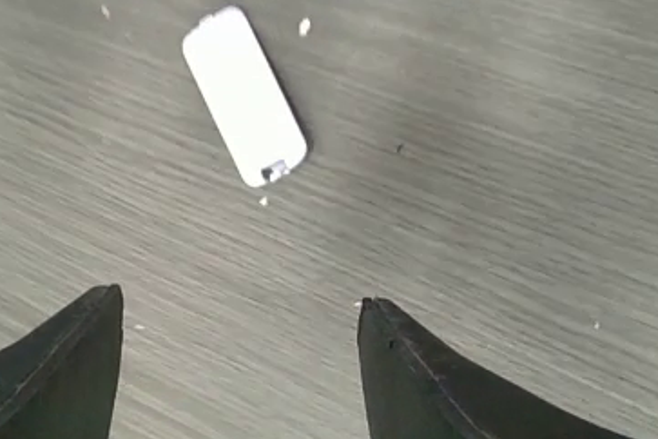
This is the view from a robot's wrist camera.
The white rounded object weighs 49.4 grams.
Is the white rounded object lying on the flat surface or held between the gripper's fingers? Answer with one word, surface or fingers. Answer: Surface
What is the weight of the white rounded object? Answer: 49.4 grams
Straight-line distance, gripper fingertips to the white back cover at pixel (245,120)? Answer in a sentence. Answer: The separation between the fingertips and the white back cover at pixel (245,120) measures 4.5 inches.
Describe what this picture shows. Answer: Two dark gripper fingers point towards a white rounded rectangular object lying on a grey, streaked surface scattered with small specks.
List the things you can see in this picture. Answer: A white rounded rectangular object, some small pale specks, two dark gripper fingers and a grey streaked surface.
